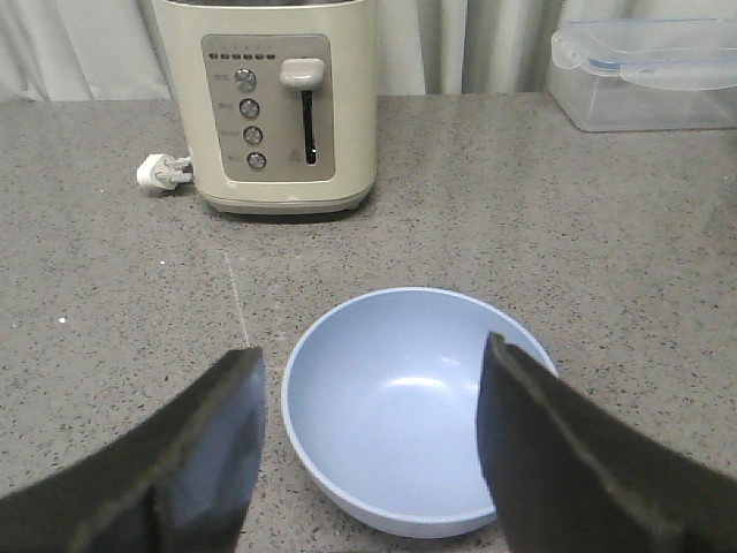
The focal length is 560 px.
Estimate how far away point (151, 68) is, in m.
0.630
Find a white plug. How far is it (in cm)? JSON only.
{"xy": [162, 172], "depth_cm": 48.3}
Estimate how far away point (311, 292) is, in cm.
40.3
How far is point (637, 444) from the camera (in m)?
0.078
